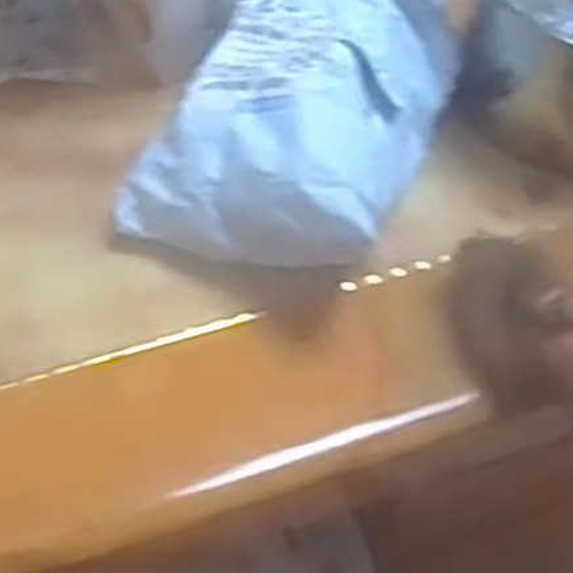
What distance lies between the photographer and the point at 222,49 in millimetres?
640

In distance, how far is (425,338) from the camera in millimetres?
596

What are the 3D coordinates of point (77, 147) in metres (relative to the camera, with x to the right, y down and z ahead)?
(-0.133, -0.088, 0.650)

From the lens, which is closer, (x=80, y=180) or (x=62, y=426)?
(x=62, y=426)

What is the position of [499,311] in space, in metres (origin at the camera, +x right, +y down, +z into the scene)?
(0.111, 0.012, 0.568)

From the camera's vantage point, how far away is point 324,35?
627mm

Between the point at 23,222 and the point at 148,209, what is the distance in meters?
0.081

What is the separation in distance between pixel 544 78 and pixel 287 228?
0.219m

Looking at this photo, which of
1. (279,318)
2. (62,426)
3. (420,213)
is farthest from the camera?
(420,213)

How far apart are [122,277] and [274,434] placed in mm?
129

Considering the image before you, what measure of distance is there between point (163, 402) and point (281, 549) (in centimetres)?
32.9

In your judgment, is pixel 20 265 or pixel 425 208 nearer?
pixel 20 265

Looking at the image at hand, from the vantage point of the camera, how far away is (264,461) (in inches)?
21.96

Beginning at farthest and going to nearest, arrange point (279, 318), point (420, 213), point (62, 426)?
point (420, 213), point (279, 318), point (62, 426)

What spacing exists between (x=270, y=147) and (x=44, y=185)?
0.157m

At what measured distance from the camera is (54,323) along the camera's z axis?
1.909 feet

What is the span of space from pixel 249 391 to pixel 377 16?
251 millimetres

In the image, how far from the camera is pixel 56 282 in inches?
23.43

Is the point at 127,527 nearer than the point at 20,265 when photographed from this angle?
Yes

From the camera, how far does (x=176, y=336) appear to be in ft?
1.918

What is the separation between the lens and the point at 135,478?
0.537 meters

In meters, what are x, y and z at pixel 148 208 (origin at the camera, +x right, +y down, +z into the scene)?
(-0.079, -0.045, 0.596)

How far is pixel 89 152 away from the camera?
0.648 m
